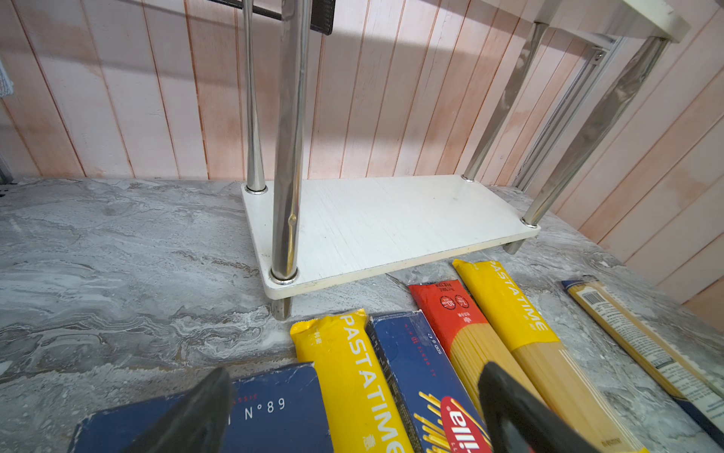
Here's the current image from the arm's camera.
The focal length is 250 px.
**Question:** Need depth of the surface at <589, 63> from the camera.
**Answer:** 656 millimeters

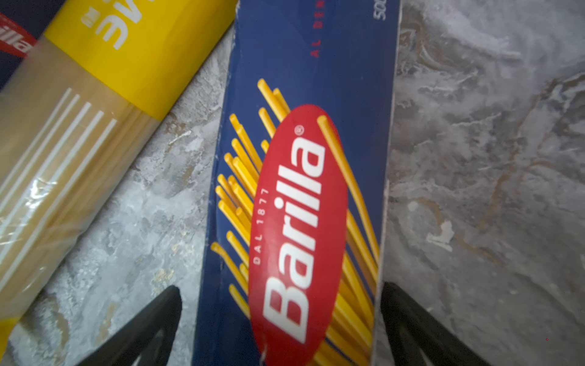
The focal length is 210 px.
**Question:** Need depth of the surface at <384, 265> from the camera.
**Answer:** 102 millimeters

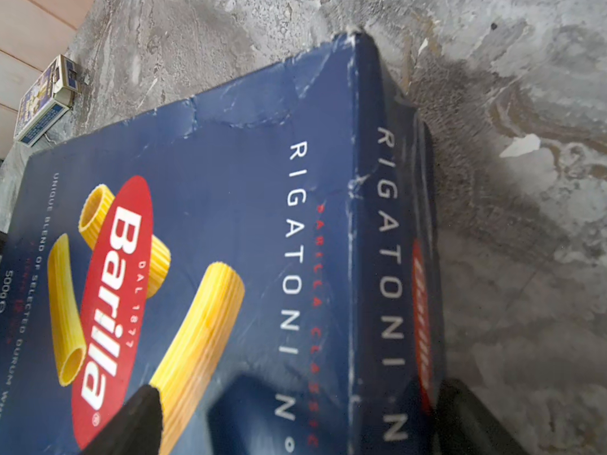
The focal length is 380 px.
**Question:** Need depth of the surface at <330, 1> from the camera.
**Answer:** 203 millimeters

